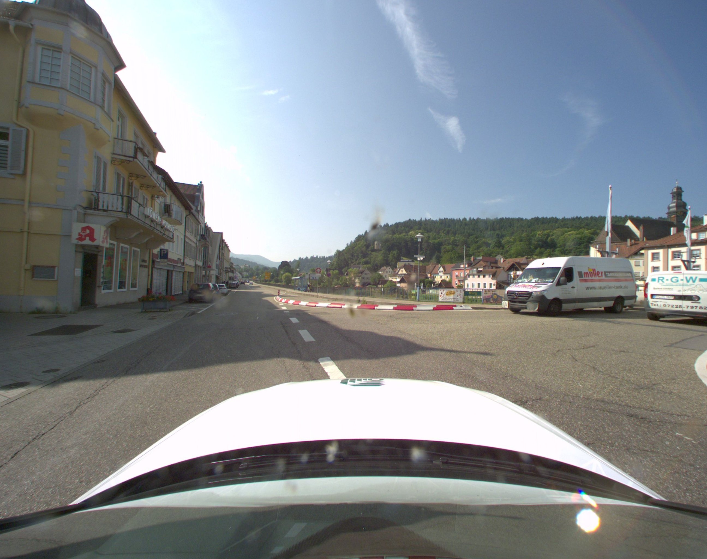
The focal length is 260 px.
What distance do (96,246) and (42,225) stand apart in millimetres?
1633

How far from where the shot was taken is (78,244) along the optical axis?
1021 centimetres

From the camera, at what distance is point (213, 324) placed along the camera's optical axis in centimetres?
900

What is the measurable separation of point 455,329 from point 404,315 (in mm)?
3733

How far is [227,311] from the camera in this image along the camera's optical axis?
538 inches

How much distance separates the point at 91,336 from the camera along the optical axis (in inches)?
281

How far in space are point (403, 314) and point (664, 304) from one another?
9.06m

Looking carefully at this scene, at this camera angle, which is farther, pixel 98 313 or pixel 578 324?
pixel 98 313

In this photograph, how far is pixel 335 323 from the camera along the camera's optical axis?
8941 millimetres

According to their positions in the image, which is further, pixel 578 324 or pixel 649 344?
pixel 578 324

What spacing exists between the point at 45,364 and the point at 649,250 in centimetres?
8386

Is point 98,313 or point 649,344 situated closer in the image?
point 649,344

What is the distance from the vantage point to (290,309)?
1417cm

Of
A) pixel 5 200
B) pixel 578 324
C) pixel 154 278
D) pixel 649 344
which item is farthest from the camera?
pixel 154 278

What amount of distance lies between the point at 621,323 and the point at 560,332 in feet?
11.3

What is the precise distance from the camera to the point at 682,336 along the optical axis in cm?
669

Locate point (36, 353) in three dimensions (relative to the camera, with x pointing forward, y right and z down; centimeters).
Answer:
(543, -661, 154)

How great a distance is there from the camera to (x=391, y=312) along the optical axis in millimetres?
12436

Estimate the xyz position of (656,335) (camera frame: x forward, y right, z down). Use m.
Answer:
(6.75, 7.60, 1.45)

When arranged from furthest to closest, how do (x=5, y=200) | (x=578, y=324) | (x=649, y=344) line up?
(x=5, y=200) → (x=578, y=324) → (x=649, y=344)

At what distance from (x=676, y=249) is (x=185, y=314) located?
80.7m

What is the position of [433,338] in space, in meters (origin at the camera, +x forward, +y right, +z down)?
(6.58, 1.88, 1.49)

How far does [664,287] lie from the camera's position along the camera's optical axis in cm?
928
